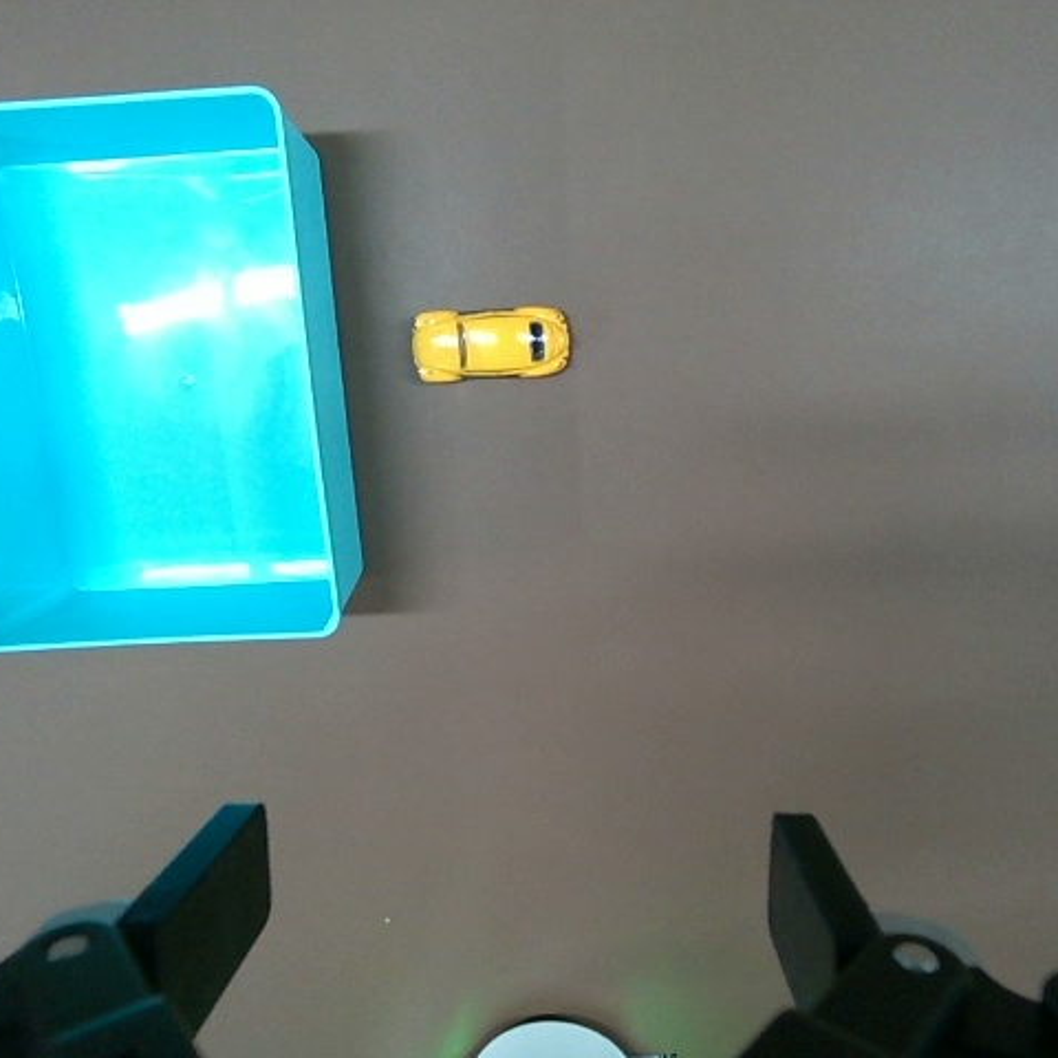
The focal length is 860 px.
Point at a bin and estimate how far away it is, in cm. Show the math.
Position in the image: (329, 375)
Opposite edges: (83, 98), (142, 644)
Span in the image = sqrt((142 - 83)^2 + (644 - 98)^2) = 549 px
Real span: about 32.2 cm
Depth = focal length * real span / span in the image = 860 * 32.2 / 549 = 50.4 cm
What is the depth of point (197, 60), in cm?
55.5
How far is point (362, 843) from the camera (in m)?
0.683
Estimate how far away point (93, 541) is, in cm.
62.8
